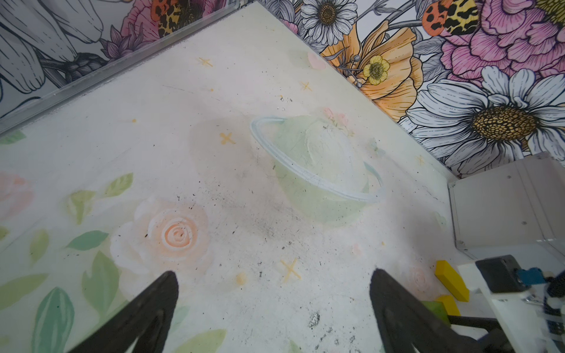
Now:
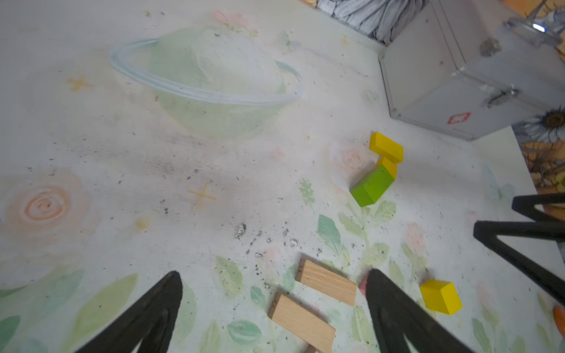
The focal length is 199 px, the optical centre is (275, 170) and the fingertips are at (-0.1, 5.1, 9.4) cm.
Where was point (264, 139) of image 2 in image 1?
[347, 232]
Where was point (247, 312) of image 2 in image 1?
out of view
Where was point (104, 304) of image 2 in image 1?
[194, 351]
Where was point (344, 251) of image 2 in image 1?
out of view
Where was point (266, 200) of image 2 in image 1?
[340, 296]
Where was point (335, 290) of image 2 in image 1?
out of view
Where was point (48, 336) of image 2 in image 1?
out of view
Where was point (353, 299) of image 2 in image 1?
out of view
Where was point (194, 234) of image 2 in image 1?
[277, 308]
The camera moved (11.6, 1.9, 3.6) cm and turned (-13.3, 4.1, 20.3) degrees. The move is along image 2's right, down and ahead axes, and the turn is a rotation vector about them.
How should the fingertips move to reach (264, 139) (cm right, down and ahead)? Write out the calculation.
In image 1: (347, 232)
Lens distortion: small
With the camera's turn undone = (347, 232) rotated by (13.3, -4.1, -20.3) degrees = (338, 159)
Shift in x = 338 - 264 = 74 px
Pixels from centre = 338 - 275 = 63 px
Depth = (focal length · move right - pixels from centre · move ahead) / shift = (199 · 11.6 - 63 · 3.6) / 74 = (2308.4 - 226.8) / 74 = 2081.6 / 74 = 28.1 cm
Right of the camera ≈ -1.5 cm
Down from the camera ≈ -4.1 cm
Offset = (right, down, depth) - fingertips = (-1.5, -4.1, 28.1) - (-0.1, 5.1, 9.4) = (-1.4, -9.2, 18.7) cm
Would the fingertips close on that exact spot? no
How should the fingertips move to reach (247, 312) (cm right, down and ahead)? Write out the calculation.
In image 1: out of view, so can't triangulate
Depth ≈ 21.3 cm
Right of the camera ≈ -2.9 cm
Down from the camera ≈ 14.3 cm
Offset = (right, down, depth) - fingertips = (-2.9, 14.3, 21.3) - (-0.1, 5.1, 9.4) = (-2.8, 9.2, 11.9) cm
Would the fingertips close on that exact spot? no
